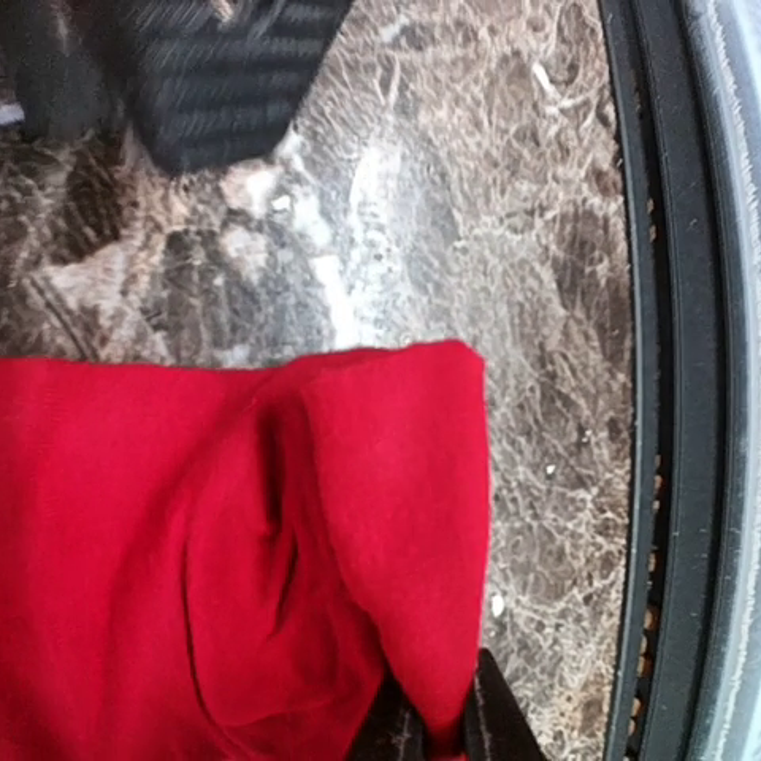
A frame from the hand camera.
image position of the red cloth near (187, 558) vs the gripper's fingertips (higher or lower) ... higher
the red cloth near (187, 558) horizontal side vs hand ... left
